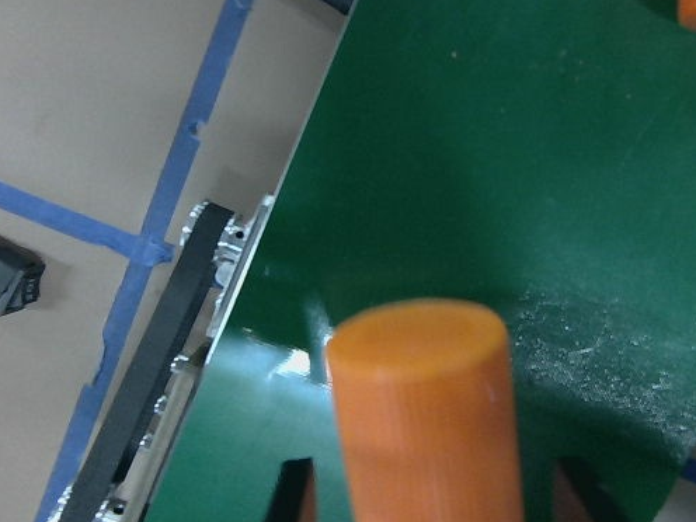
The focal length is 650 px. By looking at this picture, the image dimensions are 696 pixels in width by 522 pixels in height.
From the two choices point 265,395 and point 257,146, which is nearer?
point 265,395

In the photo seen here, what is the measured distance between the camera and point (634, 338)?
193 millimetres

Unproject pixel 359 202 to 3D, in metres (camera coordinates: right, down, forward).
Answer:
(0.004, -0.017, 0.191)

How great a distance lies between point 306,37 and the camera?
10.00 inches

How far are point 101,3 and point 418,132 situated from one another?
0.482 ft

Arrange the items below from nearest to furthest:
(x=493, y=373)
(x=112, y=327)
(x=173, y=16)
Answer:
(x=493, y=373) → (x=173, y=16) → (x=112, y=327)

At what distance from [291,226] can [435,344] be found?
61 millimetres

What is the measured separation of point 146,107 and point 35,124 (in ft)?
0.146

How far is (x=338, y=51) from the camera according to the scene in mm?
185

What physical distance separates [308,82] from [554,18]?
105 millimetres

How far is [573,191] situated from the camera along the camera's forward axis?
18.8 centimetres

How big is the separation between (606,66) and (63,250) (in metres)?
0.215

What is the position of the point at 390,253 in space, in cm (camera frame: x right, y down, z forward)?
(1.3, -0.2, 19.3)

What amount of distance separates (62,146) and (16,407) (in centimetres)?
11.2

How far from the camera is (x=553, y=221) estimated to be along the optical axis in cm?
18.9

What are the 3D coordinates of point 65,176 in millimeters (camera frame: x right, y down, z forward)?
(-113, -34, 266)

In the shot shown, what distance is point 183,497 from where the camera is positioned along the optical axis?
20.7 centimetres

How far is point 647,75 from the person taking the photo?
0.599ft

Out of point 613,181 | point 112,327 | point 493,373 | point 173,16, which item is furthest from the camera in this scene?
point 112,327

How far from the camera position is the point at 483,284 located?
0.193 metres

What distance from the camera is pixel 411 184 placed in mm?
190

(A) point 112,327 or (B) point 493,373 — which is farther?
(A) point 112,327

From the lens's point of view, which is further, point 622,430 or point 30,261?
point 30,261
